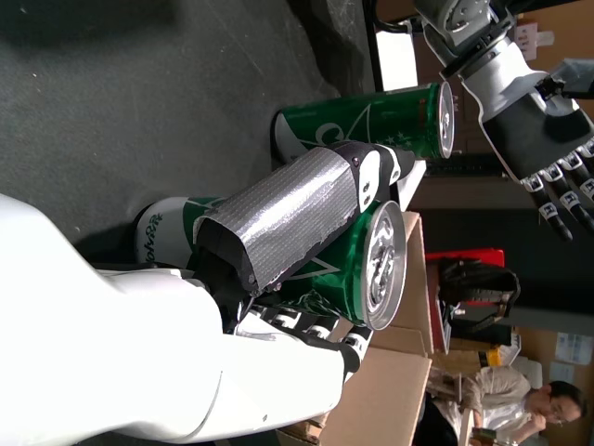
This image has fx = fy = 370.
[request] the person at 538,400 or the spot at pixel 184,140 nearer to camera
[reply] The spot at pixel 184,140, I think.
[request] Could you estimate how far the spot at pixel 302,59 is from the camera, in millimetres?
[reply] Estimated at 327 mm.
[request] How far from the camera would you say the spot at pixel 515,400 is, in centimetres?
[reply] It's roughly 203.1 cm from the lens.
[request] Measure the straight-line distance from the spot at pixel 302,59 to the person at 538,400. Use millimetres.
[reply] Roughly 2419 mm.
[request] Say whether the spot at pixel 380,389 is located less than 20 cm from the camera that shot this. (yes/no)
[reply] No
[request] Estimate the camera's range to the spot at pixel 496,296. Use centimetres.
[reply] It's 161.8 cm away.
